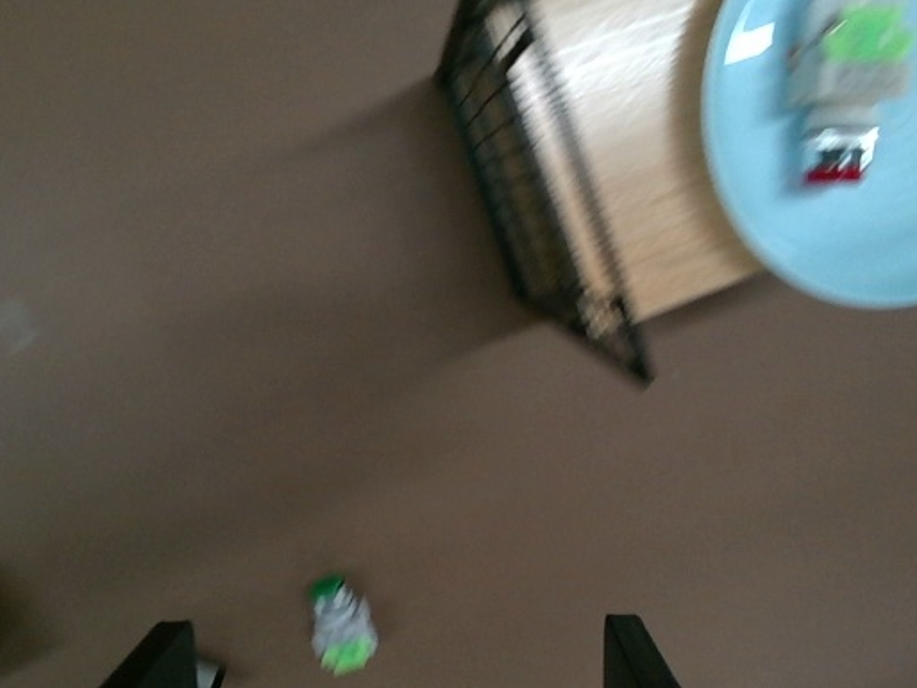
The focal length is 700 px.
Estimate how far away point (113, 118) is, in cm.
42.9
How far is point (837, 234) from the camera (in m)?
0.320
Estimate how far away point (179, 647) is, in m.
0.141
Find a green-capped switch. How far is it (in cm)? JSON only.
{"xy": [344, 626], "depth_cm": 49.9}
